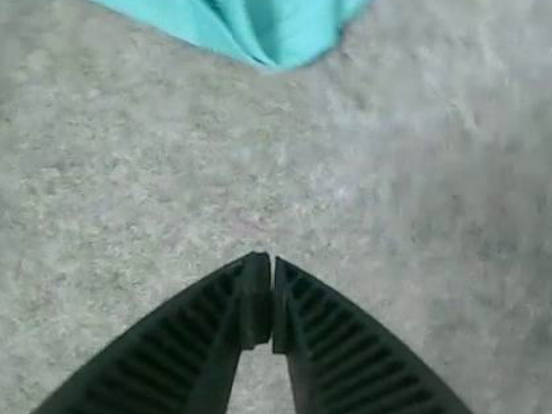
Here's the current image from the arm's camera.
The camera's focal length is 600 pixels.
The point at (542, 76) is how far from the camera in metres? 0.231 m.
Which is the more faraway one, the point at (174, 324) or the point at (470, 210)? The point at (470, 210).
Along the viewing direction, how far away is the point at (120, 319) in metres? 0.253 m.
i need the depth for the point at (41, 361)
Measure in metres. 0.257 m.
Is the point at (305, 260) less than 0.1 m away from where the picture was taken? No.
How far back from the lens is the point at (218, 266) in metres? 0.249 m.
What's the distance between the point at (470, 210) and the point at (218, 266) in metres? 0.108 m.
